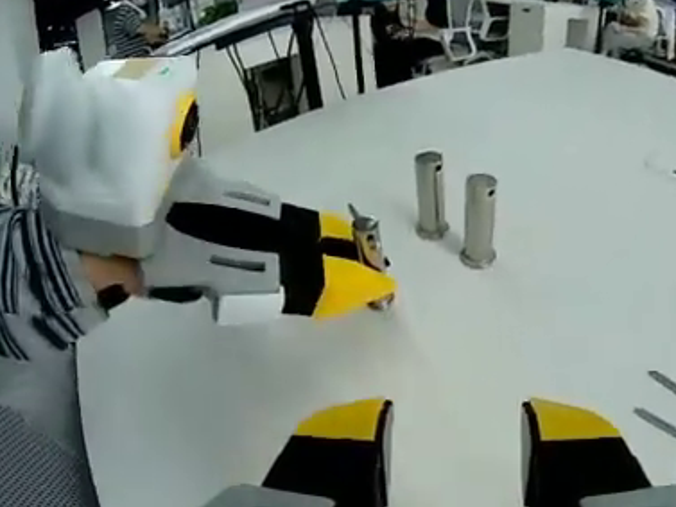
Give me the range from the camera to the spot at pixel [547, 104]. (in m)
About 0.470 meters.
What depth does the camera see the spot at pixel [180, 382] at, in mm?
About 225 millimeters.
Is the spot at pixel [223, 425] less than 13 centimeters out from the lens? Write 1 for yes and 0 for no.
0
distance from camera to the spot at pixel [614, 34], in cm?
About 252.3 centimeters.
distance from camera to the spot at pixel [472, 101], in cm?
About 50.9 centimeters.
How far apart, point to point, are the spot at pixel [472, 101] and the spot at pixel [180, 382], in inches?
About 20.4 inches.
